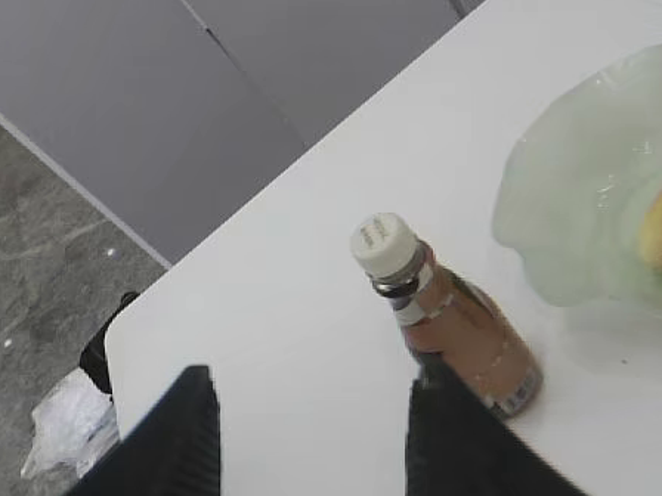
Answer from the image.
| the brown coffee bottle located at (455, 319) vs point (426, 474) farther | the brown coffee bottle located at (455, 319) |
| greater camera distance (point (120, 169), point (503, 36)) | point (120, 169) |
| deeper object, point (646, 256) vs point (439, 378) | point (646, 256) |
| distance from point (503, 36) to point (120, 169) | 756 mm |
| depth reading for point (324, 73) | 1363 mm |
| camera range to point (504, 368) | 428 mm |
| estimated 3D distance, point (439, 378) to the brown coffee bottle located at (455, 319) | 295 mm |
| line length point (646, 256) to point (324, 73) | 1008 mm |
